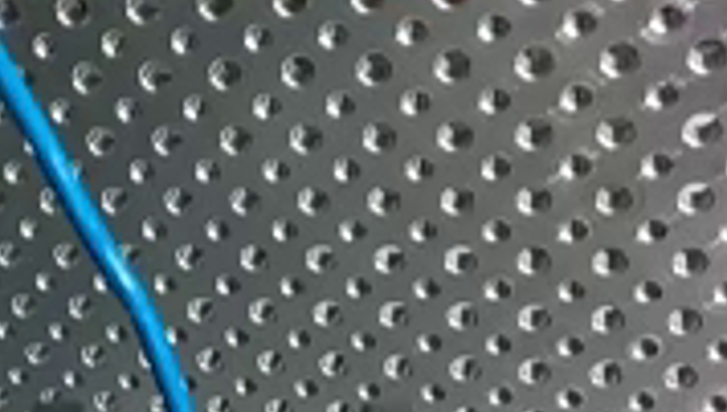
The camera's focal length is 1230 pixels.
**Question:** Taking depth into account, what's the distance between the spot at pixel (651, 116) and the spot at pixel (573, 324)?
**Answer:** 7.0 cm

**Question:** between the spot at pixel (651, 116) and the spot at pixel (243, 299) which is further from camera
**Answer:** the spot at pixel (243, 299)

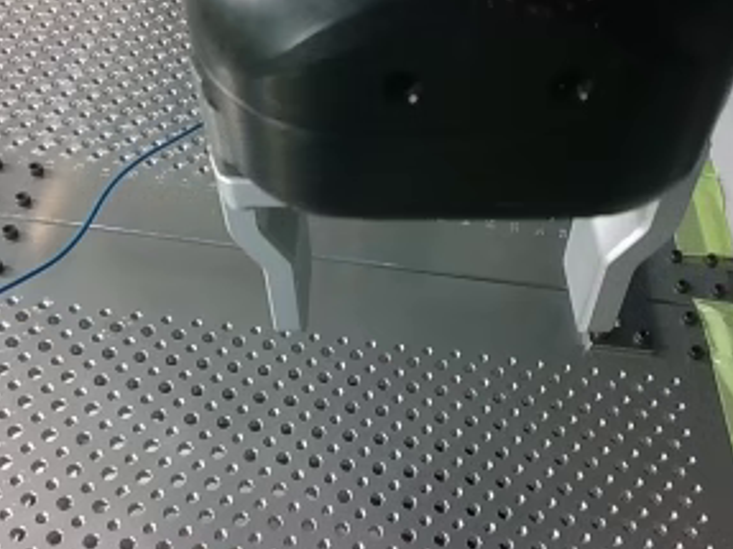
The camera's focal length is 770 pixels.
**Question:** Taking depth into account, what's the distance between the spot at pixel (29, 427) and the spot at pixel (491, 524)?
**Answer:** 28.7 cm

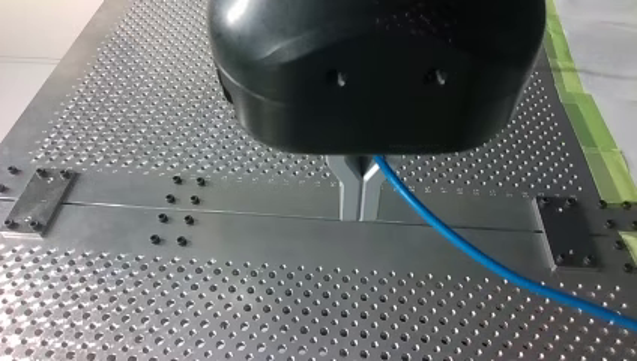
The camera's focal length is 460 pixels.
**Question:** Taking depth into account, what's the distance between the spot at pixel (129, 257) and the spot at pixel (570, 60)?
**Answer:** 73.9 cm

